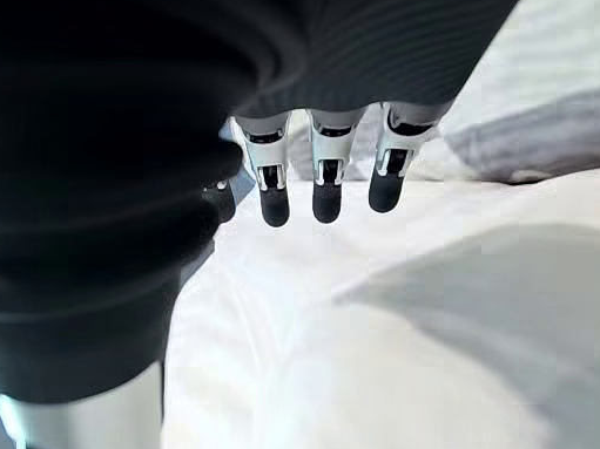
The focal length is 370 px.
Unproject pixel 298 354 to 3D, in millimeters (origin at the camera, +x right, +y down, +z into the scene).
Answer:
(-1, 115, 319)

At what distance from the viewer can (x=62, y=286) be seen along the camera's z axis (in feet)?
0.190

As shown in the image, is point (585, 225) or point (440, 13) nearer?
point (440, 13)

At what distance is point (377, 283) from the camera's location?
32.1 cm

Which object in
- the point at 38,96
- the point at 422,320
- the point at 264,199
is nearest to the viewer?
the point at 38,96

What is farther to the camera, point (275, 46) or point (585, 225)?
point (585, 225)

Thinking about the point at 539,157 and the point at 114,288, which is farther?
the point at 539,157

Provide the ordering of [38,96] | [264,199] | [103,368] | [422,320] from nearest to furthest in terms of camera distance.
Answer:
1. [38,96]
2. [103,368]
3. [264,199]
4. [422,320]

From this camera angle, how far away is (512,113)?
0.293 m

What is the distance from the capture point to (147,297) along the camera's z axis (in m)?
0.071

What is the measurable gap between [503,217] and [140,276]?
29.3 centimetres

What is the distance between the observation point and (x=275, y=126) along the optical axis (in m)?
0.141

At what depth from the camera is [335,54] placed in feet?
0.270

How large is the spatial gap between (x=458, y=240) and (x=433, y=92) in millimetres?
223

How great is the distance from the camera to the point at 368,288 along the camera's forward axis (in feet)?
1.052

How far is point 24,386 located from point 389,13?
9.9 centimetres

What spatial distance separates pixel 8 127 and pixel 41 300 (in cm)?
2.7

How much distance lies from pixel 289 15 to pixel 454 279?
0.259 m

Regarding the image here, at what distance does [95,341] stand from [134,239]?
0.023 m

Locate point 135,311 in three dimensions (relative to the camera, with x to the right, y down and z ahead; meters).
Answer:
(-0.033, 0.017, 0.072)

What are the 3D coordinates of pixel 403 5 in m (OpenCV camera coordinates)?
(0.018, -0.039, 0.071)

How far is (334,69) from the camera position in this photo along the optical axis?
3.46 inches

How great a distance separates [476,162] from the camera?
1.121ft
